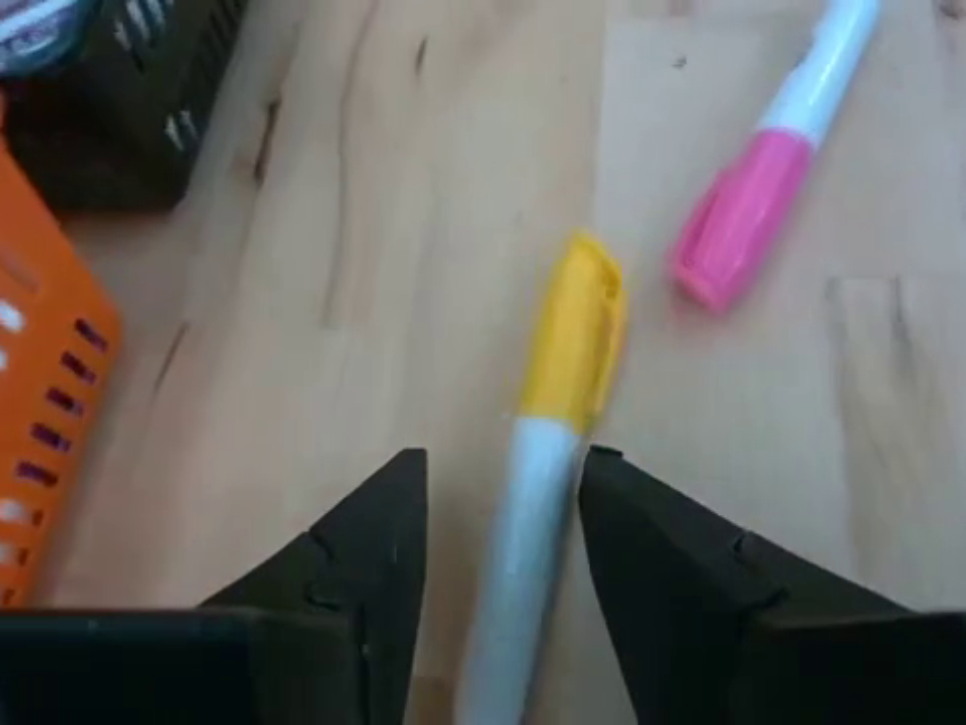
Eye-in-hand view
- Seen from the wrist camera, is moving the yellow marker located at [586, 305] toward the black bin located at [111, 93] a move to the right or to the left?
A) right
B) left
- B
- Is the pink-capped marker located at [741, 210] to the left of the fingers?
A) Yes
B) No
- B
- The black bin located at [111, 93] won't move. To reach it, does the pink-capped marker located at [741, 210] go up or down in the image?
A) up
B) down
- A
